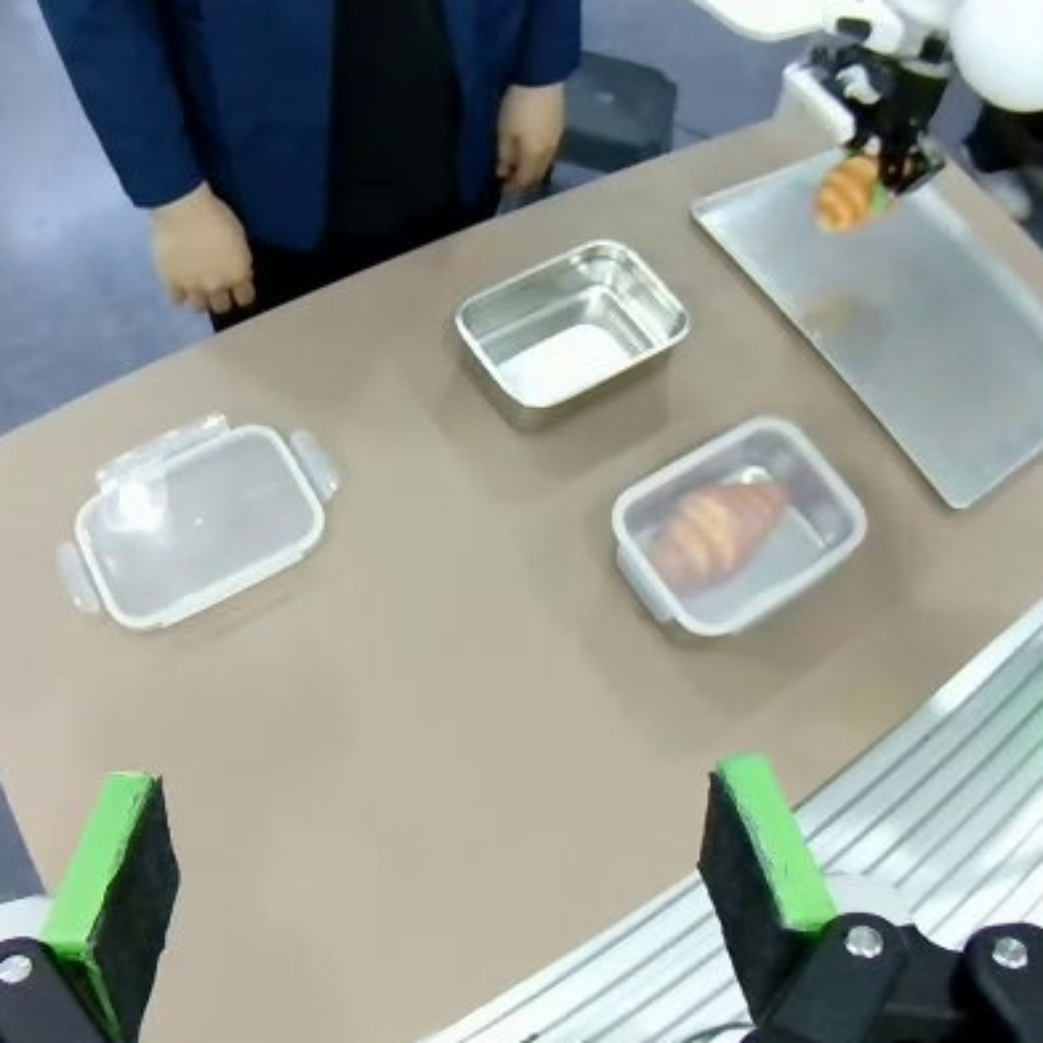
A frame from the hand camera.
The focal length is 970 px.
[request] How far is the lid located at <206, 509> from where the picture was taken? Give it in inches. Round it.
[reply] 30 in
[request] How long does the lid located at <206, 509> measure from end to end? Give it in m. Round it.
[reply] 0.23 m
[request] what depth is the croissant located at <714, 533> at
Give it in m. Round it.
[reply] 0.76 m
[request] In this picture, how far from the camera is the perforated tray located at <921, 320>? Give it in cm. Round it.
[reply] 89 cm
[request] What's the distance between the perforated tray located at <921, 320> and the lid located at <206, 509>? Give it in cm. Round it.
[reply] 72 cm
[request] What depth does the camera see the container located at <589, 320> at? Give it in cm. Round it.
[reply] 87 cm
